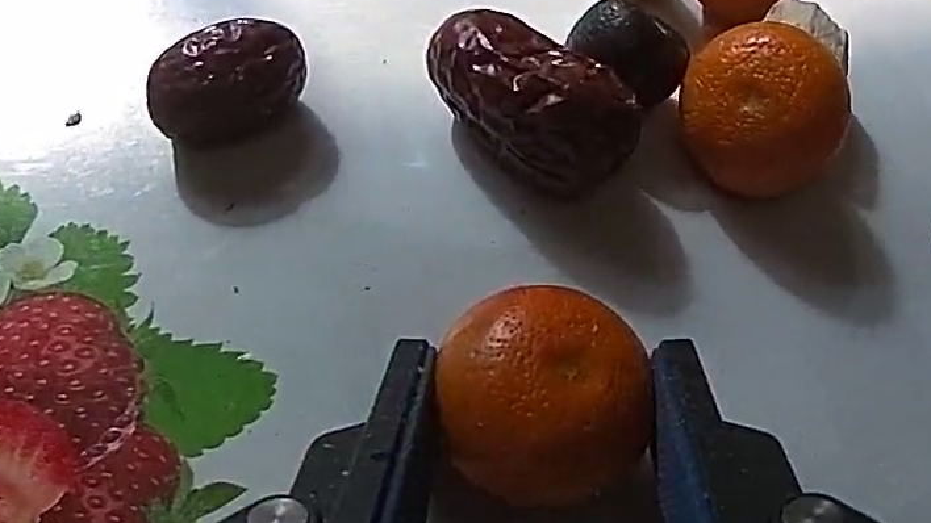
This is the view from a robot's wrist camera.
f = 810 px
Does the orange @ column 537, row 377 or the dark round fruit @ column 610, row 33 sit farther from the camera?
I'd go with the dark round fruit.
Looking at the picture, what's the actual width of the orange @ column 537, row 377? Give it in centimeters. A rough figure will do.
Around 3 cm, I'd say.
